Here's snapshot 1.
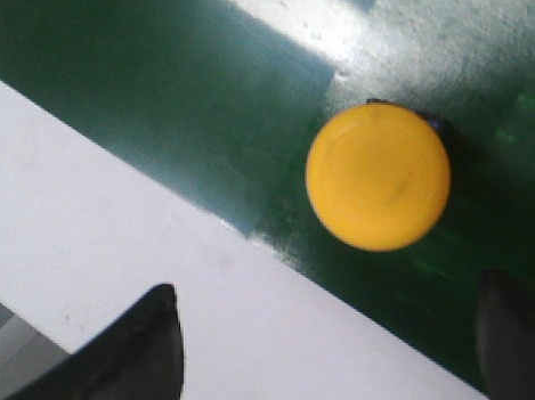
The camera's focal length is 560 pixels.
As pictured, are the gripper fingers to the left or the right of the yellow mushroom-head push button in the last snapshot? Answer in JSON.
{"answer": "left"}
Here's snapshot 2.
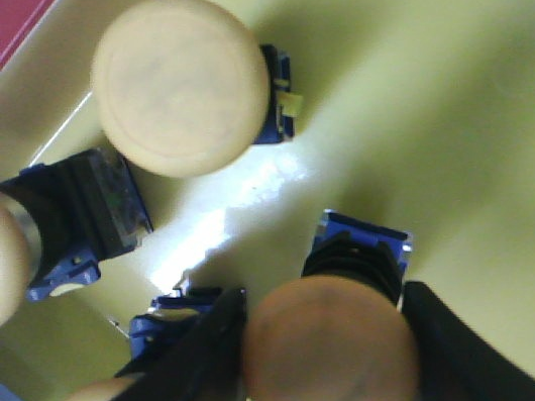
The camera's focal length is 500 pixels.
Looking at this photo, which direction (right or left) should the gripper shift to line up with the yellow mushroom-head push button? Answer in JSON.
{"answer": "left"}
